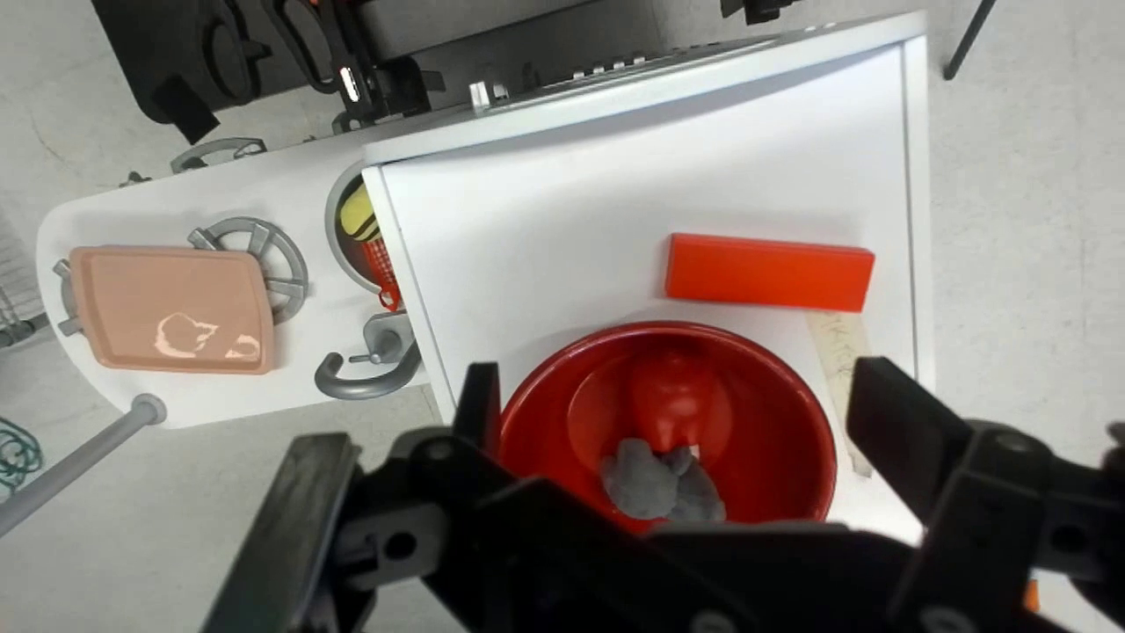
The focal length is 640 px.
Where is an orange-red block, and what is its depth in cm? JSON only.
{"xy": [724, 269], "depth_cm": 29.9}
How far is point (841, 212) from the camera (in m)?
0.299
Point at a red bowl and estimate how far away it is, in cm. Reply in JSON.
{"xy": [767, 462], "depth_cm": 32.7}
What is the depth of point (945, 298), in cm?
113.6
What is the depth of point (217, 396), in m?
0.786
